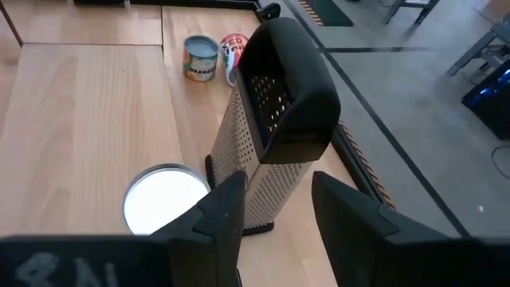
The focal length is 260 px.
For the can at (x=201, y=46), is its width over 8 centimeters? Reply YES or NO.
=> NO
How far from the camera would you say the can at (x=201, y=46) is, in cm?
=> I'd estimate 46 centimeters.
